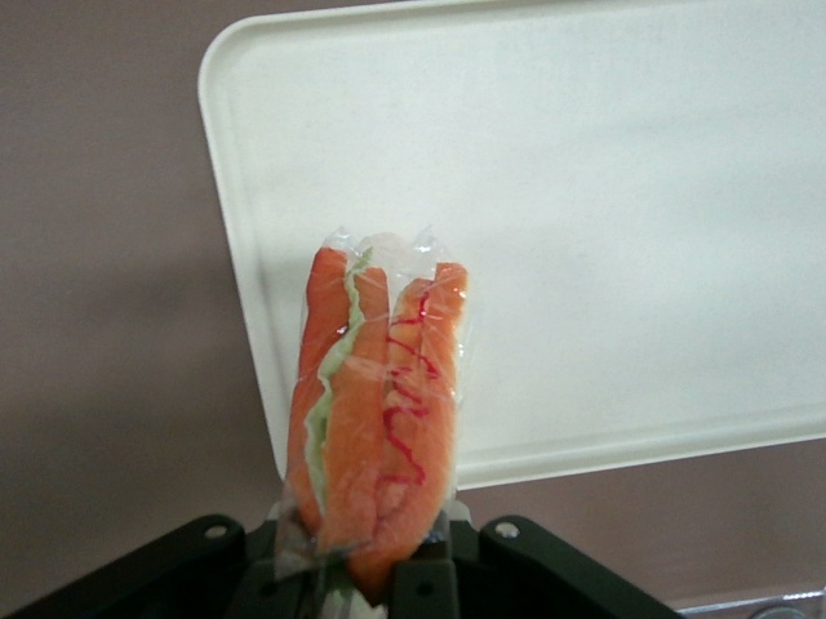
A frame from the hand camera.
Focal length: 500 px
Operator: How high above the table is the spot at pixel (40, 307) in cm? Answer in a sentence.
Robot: Its height is 0.0 centimetres.
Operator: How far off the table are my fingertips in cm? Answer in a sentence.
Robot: The tips are 13.2 centimetres up.
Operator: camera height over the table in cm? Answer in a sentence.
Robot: The camera is at 27.6 centimetres.
